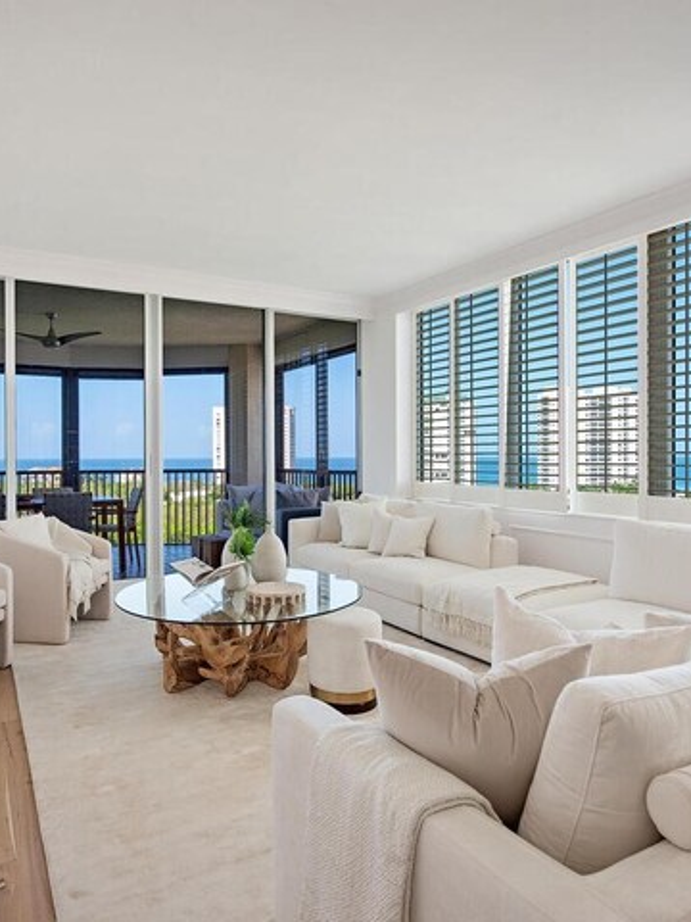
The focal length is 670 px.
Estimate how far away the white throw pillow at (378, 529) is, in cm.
521.5
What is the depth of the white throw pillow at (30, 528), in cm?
451.2
